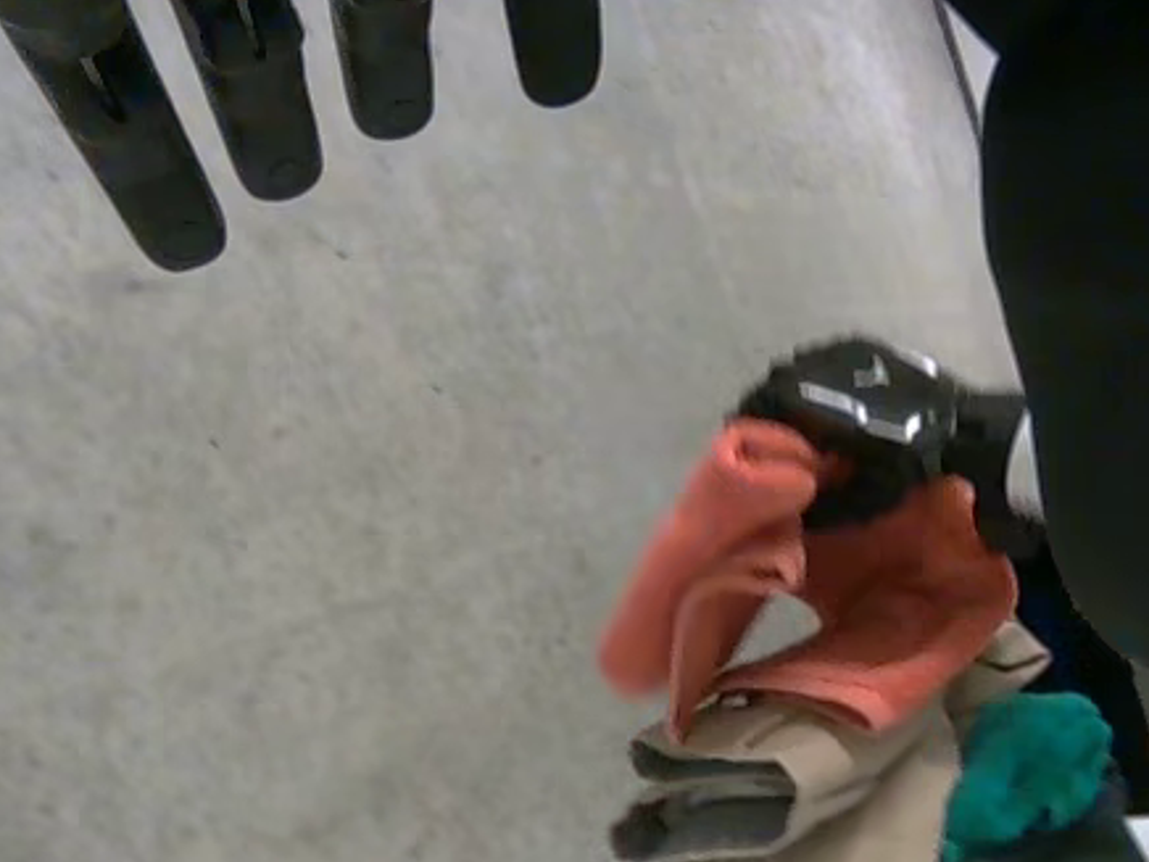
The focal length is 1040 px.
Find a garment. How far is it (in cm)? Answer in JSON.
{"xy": [1039, 749], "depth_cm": 58.1}
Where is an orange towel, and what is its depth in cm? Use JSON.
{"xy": [910, 597], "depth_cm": 58.0}
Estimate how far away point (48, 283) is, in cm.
68.2
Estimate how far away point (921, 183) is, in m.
2.166
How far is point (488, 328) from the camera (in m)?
1.012
